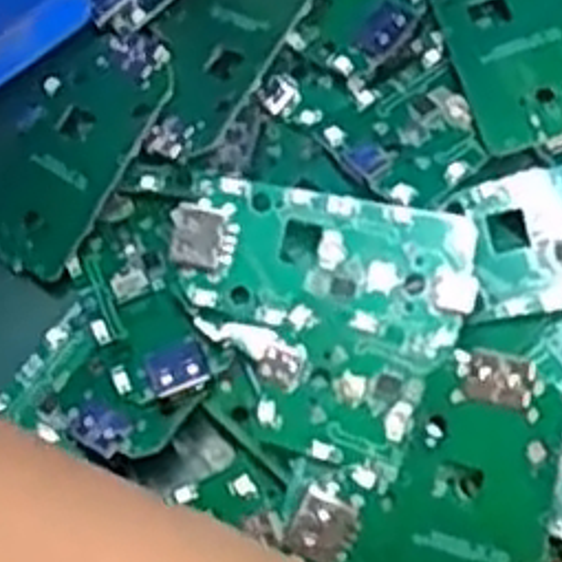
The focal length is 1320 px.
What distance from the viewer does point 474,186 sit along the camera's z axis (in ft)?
0.952

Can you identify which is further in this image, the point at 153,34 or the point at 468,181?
the point at 153,34

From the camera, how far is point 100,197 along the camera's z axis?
0.315m

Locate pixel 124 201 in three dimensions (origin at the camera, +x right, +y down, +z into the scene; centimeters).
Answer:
(-3.8, -1.9, 31.9)

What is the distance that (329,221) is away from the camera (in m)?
0.285

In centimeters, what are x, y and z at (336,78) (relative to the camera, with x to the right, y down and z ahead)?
(1.3, -4.8, 30.8)

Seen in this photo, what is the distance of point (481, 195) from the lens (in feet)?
0.949

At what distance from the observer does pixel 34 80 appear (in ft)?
1.081

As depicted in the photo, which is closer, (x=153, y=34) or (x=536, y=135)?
(x=536, y=135)

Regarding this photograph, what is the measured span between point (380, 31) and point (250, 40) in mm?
31

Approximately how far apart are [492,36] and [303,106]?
48 millimetres

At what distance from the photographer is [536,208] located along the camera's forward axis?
11.28 inches

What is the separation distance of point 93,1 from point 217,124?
50 mm

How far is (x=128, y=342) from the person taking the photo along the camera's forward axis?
299 mm

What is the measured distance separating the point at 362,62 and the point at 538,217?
55mm

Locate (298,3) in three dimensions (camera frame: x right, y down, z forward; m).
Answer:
(0.004, -0.067, 0.313)

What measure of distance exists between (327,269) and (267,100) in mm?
55

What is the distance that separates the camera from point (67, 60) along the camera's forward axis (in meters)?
0.328

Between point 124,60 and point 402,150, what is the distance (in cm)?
7.6

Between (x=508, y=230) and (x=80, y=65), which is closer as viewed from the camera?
(x=508, y=230)

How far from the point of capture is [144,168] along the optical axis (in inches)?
12.42
